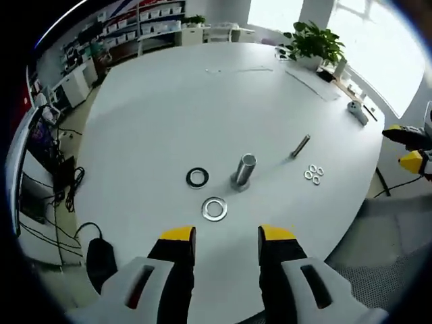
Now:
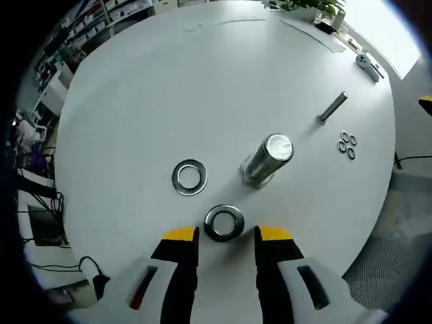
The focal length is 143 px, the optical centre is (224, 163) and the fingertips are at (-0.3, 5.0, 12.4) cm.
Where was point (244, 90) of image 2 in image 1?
[241, 129]
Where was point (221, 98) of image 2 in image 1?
[225, 132]
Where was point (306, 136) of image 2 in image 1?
[279, 165]
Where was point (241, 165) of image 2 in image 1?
[231, 175]
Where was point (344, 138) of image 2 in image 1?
[312, 169]
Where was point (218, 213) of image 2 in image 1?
[212, 202]
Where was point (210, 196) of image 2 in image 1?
[209, 190]
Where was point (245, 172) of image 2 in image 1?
[233, 179]
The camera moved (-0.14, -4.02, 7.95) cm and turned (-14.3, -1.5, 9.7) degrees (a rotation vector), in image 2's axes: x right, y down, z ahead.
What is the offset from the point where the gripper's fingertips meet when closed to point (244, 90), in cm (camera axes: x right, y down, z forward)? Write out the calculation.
Same point in image 1: (241, 129)
Lens distortion: small
Without the rotation = (241, 129) rotated by (14.3, 1.5, -9.7) degrees = (237, 85)
Shift in x = 237 − 244 = -7 px, too small to triangulate
Depth ≈ 17.0 cm
Right of the camera ≈ 2.6 cm
Down from the camera ≈ -9.6 cm
From the fingertips = (right, down, depth) − fingertips = (2.6, -9.6, 17.0) − (-0.3, 5.0, 12.4) = (2.9, -14.6, 4.6) cm
If I closed now, would that point be between the fingertips? no
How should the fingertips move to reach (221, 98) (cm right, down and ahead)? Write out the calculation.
Same point in image 1: (225, 132)
Lens distortion: small
Without the rotation = (225, 132) rotated by (14.3, 1.5, -9.7) degrees = (220, 92)
Shift in y = 92 − 98 = -6 px, too small to triangulate
Depth ≈ 16.6 cm
Right of the camera ≈ -0.3 cm
Down from the camera ≈ -8.1 cm
From the fingertips = (right, down, depth) − fingertips = (-0.3, -8.1, 16.6) − (-0.3, 5.0, 12.4) = (0.0, -13.1, 4.2) cm
If I closed now, would that point be between the fingertips? no
